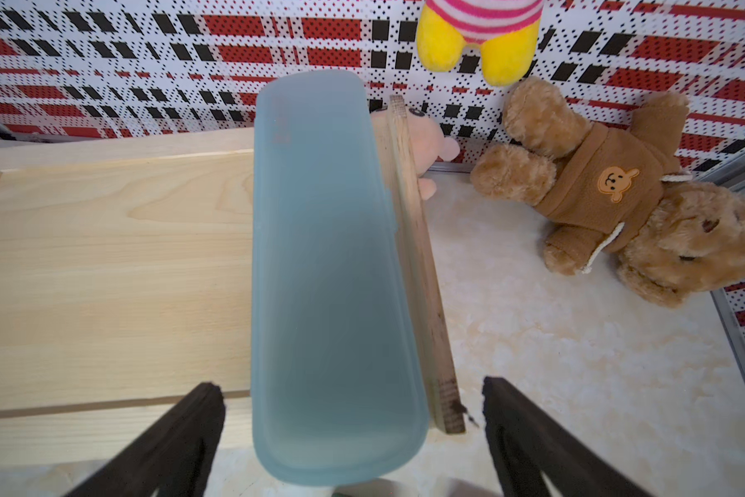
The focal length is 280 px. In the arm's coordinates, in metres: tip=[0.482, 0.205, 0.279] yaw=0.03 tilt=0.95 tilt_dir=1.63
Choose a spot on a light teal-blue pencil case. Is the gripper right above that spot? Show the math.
Light teal-blue pencil case: pixel (326, 279)
Spot straight below the gripper: (351, 403)
Offset right in the image ~ -0.013 m
Offset up in the image ~ 0.053 m
Image right, in the arm's axes = (cos(yaw), sin(yaw)) = (cos(0.03), sin(0.03)) = (1.000, 0.030)
Image up, in the arm's axes = (-sin(yaw), cos(yaw)) = (-0.030, 1.000)
Move = offset right * image right + offset up * image up = -0.013 * (1.000, 0.030) + 0.053 * (-0.030, 1.000) = (-0.015, 0.053) m
Goal = tip + move = (0.482, 0.205) + (-0.015, 0.053) = (0.467, 0.258) m
Length of the move = sqrt((-0.015)**2 + 0.053**2) = 0.055 m
Lined up (within 0.02 m)? 0.055 >= 0.02, so no
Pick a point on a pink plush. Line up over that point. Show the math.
Pink plush: pixel (422, 140)
Spot straight below the gripper: (351, 403)
Offset right in the image ~ 0.088 m
Offset up in the image ~ 0.284 m
Image right, in the arm's axes = (cos(yaw), sin(yaw)) = (cos(0.03), sin(0.03)) = (1.000, 0.030)
Image up, in the arm's axes = (-sin(yaw), cos(yaw)) = (-0.030, 1.000)
Move = offset right * image right + offset up * image up = 0.088 * (1.000, 0.030) + 0.284 * (-0.030, 1.000) = (0.079, 0.287) m
Goal = tip + move = (0.482, 0.205) + (0.079, 0.287) = (0.561, 0.492) m
Length of the move = sqrt(0.079**2 + 0.287**2) = 0.298 m
Lined up to begin with (within 0.02 m)? 0.298 >= 0.02, so no
